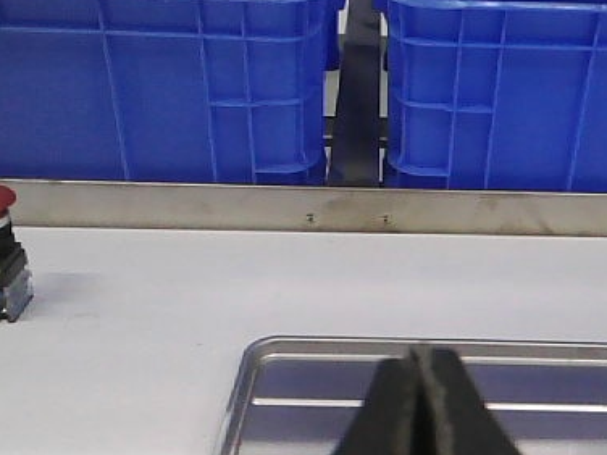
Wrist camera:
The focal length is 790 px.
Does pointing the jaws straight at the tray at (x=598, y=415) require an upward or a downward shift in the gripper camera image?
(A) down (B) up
(A) down
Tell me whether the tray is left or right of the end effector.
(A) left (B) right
(B) right
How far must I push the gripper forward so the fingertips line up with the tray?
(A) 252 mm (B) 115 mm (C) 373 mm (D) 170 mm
(A) 252 mm
